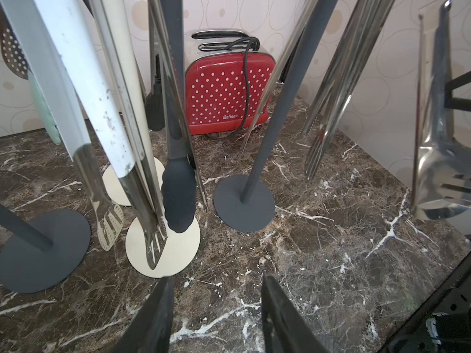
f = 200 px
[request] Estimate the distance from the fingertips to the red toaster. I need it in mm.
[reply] 444mm
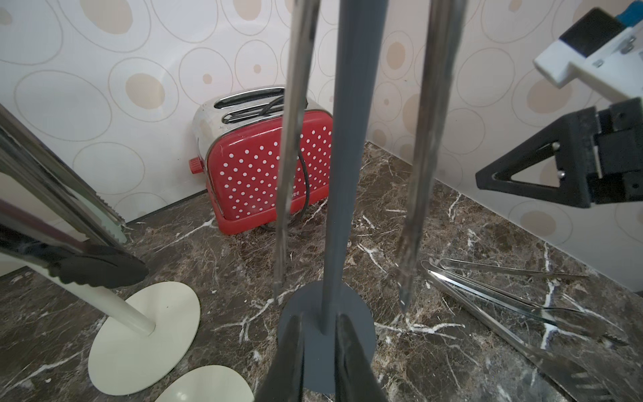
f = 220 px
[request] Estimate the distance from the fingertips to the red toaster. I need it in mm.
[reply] 335mm
